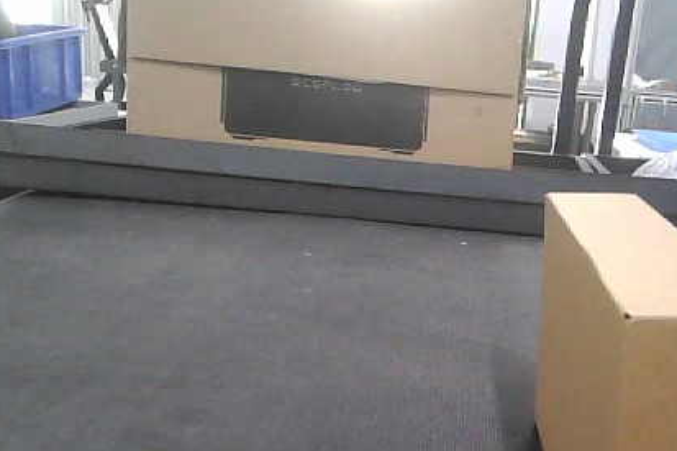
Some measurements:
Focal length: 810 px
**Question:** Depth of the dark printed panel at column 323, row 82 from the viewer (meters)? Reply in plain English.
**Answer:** The camera sees the dark printed panel at column 323, row 82 at a depth of 0.982 meters.

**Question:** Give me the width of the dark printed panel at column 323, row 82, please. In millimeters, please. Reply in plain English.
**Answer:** A grasp on the dark printed panel at column 323, row 82 requires a jaw opening of about 74 millimeters.

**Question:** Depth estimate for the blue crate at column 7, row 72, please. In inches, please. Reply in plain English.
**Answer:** The blue crate at column 7, row 72 sits 61.5 inches from the camera.

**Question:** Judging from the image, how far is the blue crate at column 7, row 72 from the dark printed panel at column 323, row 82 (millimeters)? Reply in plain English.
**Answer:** A string stretched from the blue crate at column 7, row 72 to the dark printed panel at column 323, row 82 would measure 916 millimeters.

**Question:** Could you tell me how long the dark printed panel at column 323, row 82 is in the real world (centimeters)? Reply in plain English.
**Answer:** The estimate for the length of the dark printed panel at column 323, row 82 is 24.9 centimeters.

